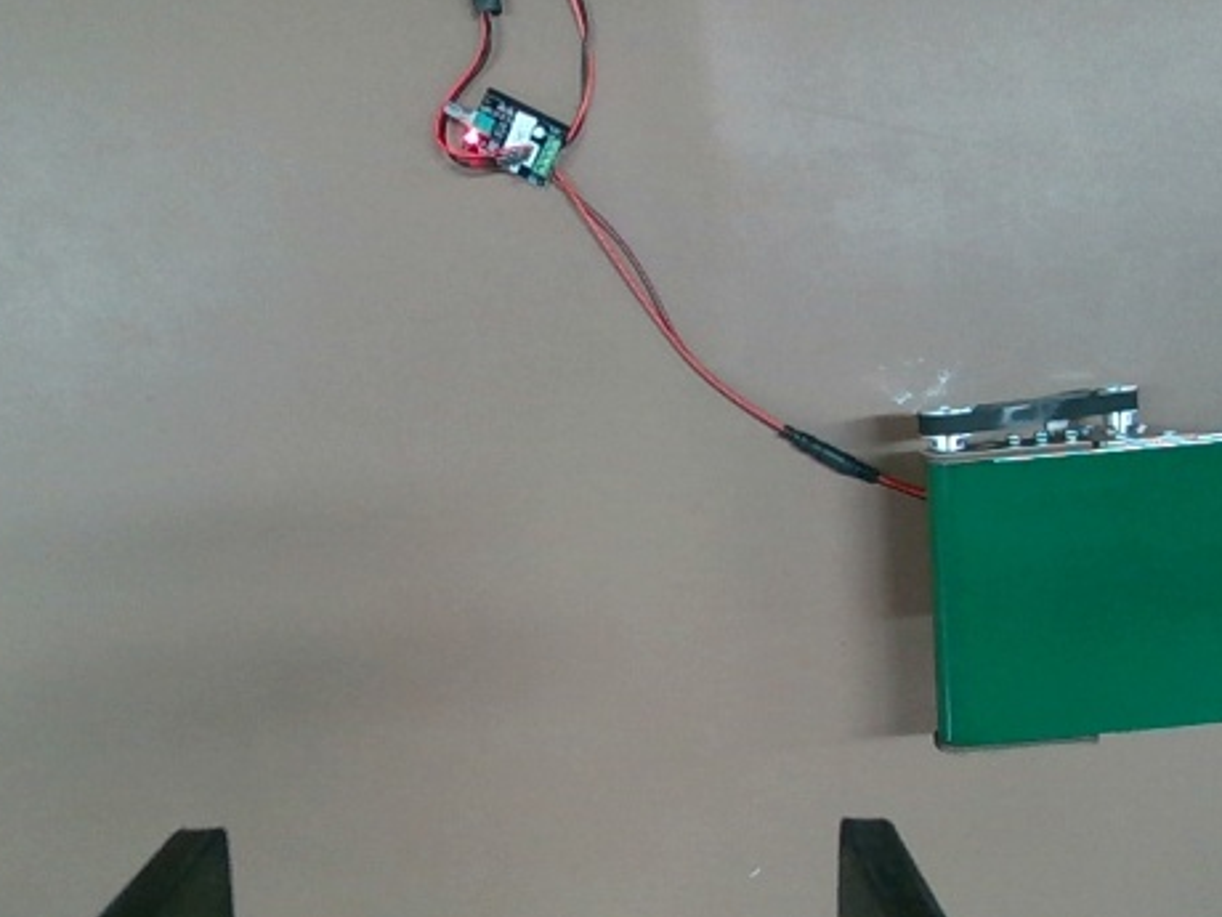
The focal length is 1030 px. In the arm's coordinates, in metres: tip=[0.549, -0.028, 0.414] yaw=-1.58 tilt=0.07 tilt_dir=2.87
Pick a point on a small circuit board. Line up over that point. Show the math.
Small circuit board: at (529, 139)
Going straight down, the gripper lands at: (601, 452)
Gap right in the image: about -0.034 m
Gap up in the image: about 0.171 m
Image right, in the arm's axes = (cos(yaw), sin(yaw)) = (cos(-1.58), sin(-1.58)) = (-0.009, -1.000)
Image up, in the arm's axes = (-sin(yaw), cos(yaw)) = (1.000, -0.009)
Move = gap right * image right + gap up * image up = -0.034 * (-0.009, -1.000) + 0.171 * (1.000, -0.009) = (0.171, 0.032) m
New position = tip + move = (0.549, -0.028) + (0.171, 0.032) = (0.720, 0.004) m
Distance to move = sqrt(0.171^2 + 0.032^2) = 0.174 m
Lined up before moving (within 0.02 m)? 0.174 >= 0.02, so no
